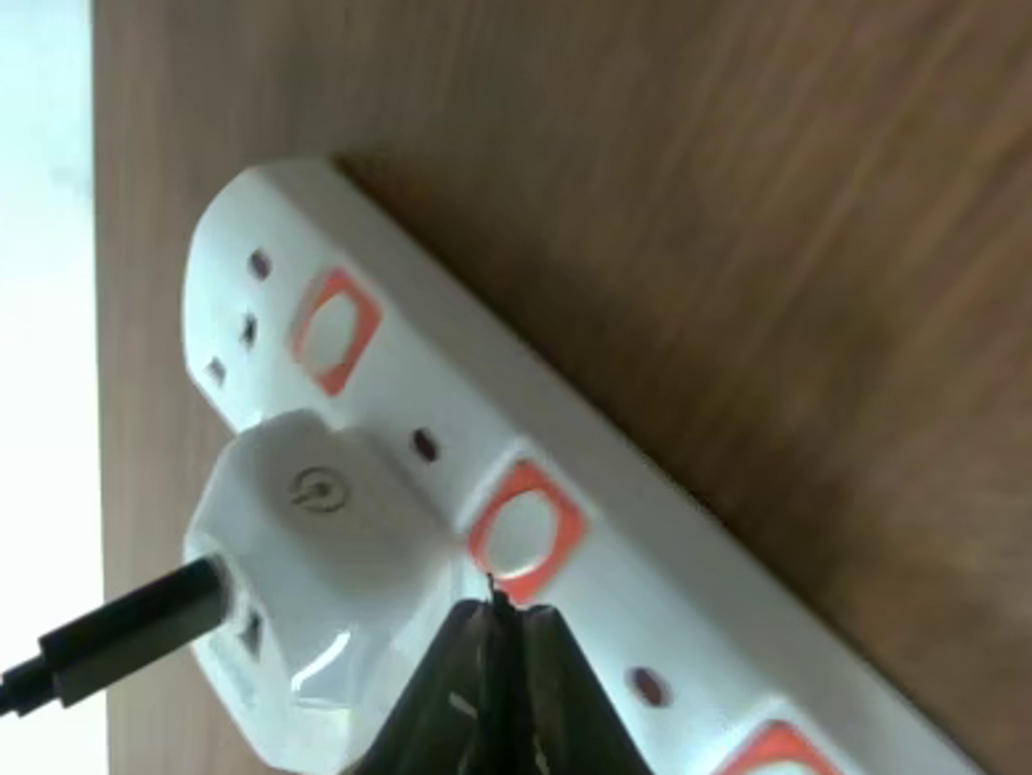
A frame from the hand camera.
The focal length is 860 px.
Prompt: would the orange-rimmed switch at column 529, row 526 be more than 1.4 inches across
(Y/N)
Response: N

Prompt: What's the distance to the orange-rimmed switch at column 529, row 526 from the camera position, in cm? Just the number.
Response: 14.3

